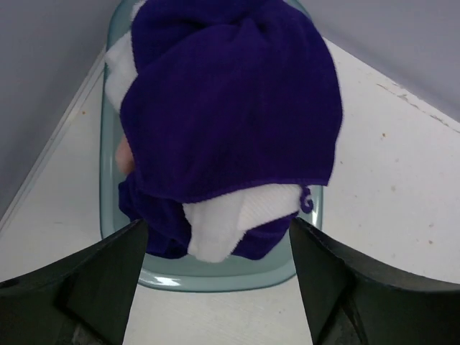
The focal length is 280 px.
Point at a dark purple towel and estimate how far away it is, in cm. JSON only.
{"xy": [232, 103], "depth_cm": 20.6}
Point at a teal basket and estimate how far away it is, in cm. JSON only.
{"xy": [189, 274], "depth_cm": 31.4}
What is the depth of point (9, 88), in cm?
28.8
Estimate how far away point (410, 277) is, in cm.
7.3
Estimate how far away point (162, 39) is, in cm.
22.5
